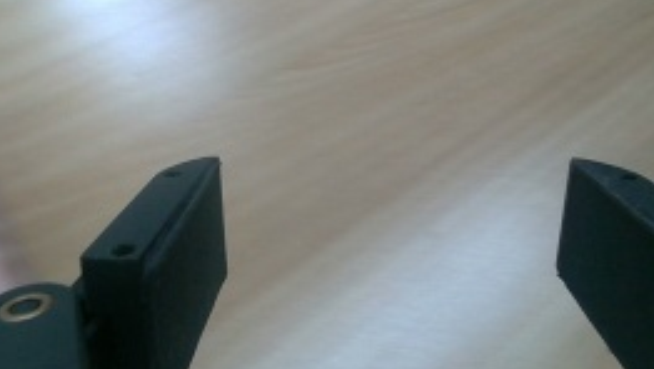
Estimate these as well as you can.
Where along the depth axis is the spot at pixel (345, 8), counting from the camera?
I'd estimate 0.335 meters.
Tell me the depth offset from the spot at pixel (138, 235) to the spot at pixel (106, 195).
About 0.177 meters further away.
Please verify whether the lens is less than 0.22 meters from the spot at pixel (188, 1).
Nope.
